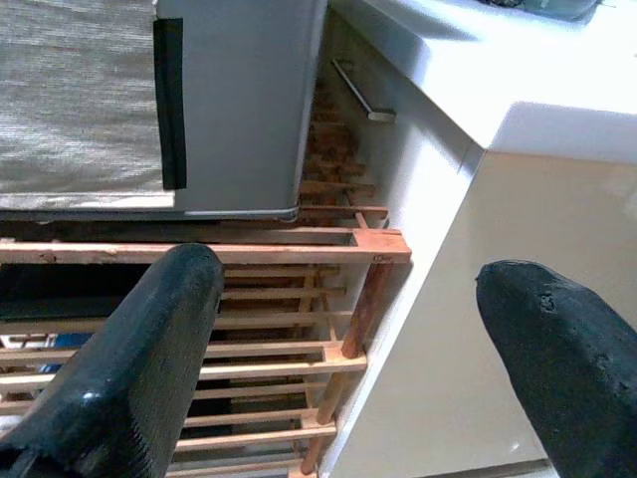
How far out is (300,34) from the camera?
0.258m

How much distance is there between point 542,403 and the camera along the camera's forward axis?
0.254ft

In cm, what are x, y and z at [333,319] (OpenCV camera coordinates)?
(2.0, 11.1, 52.5)

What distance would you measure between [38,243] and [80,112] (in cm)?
11.3

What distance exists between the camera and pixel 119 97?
256mm

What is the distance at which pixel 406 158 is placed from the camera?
38.0cm

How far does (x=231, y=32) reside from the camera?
247 mm

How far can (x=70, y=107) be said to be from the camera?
25.4 cm

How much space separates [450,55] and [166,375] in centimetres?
29.9

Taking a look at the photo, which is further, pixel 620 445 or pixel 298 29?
pixel 298 29

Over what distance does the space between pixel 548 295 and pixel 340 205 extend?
0.356 metres

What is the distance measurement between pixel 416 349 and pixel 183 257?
379mm

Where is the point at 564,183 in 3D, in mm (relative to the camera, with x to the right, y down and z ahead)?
(175, -36, 286)

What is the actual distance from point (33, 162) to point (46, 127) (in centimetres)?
2.9

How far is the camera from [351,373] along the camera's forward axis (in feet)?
1.685

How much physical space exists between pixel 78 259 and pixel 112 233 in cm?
3.2

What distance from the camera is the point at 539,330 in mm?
76

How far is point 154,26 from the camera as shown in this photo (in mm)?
236

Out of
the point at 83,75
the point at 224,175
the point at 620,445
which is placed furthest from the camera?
the point at 224,175

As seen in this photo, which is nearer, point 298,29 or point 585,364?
point 585,364

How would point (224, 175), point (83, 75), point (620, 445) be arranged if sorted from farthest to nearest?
point (224, 175) > point (83, 75) > point (620, 445)

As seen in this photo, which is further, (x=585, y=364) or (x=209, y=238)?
(x=209, y=238)

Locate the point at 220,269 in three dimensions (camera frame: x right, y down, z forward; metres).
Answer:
(-0.025, 0.009, 0.102)
